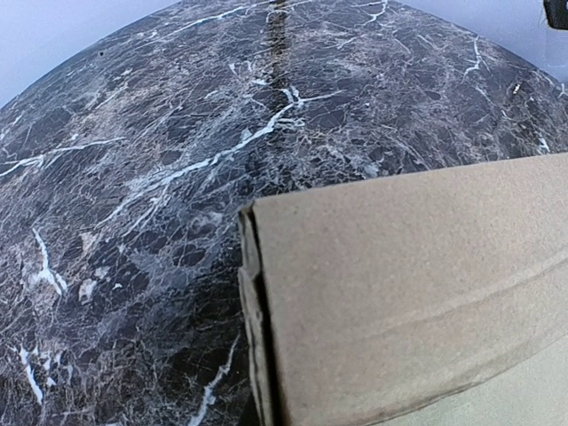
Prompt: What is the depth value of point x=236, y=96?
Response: Looks like 253mm.

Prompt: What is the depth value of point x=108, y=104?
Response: Looks like 261mm.

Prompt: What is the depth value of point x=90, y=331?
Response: Looks like 144mm.

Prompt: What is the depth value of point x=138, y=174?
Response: Looks like 206mm.

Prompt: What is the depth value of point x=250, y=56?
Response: Looks like 295mm.

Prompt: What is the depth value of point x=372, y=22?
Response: Looks like 358mm.

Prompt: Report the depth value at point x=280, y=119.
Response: 233mm, roughly.

